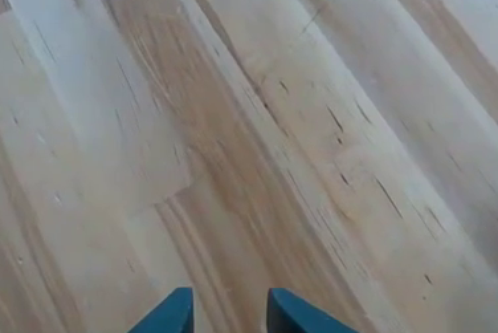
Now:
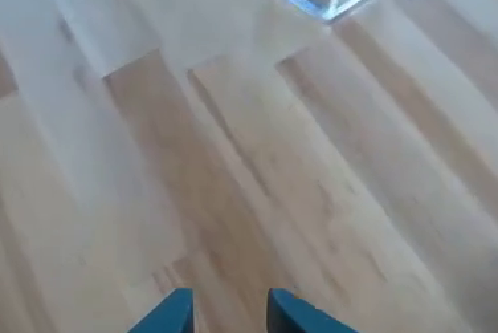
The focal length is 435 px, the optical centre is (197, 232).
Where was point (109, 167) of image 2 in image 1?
[108, 93]
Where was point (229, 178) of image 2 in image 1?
[236, 105]
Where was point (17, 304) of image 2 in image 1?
[14, 235]
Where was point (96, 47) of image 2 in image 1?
out of view
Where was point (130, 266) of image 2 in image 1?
[130, 196]
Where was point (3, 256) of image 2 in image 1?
out of view
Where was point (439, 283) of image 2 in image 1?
[455, 216]
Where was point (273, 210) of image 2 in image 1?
[282, 139]
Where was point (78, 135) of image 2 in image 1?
[75, 59]
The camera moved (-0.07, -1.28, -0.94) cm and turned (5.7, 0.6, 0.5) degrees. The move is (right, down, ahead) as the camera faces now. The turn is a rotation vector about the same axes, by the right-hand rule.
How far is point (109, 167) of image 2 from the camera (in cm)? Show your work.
Match in image 1: (108, 93)
Lens distortion: small
With the camera's turn undone = (108, 93) rotated by (-5.7, -0.6, -0.5) degrees = (105, 140)
Disparity in y = 140 - 167 = -27 px
Pixels from centre = 140 - 232 = -92 px
Depth = (focal length * move down - pixels from centre * move ahead) / disparity = (435 * (-1.28) - (-92) * (-0.94)) / (-27) = (-556.8 - 86.48) / (-27) = -643.28 / (-27) = 23.8 cm
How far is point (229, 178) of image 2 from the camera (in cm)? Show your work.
Match in image 1: (236, 105)
Lens distortion: small
With the camera's turn undone = (236, 105) rotated by (-5.7, -0.6, -0.5) degrees = (230, 151)
Disparity in y = 151 - 178 = -27 px
Pixels from centre = 151 - 232 = -81 px
Depth = (focal length * move down - pixels from centre * move ahead) / disparity = (435 * (-1.28) - (-81) * (-0.94)) / (-27) = (-556.8 - 76.14) / (-27) = -632.94 / (-27) = 23.4 cm
